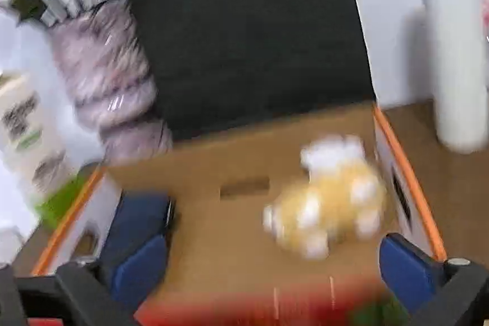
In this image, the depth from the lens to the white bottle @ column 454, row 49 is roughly 38 centimeters.
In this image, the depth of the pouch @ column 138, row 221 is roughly 41 centimeters.
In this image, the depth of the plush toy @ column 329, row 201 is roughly 34 centimeters.
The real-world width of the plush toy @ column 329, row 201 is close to 11 centimeters.
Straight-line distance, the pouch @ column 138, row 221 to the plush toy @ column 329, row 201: 20 centimeters.
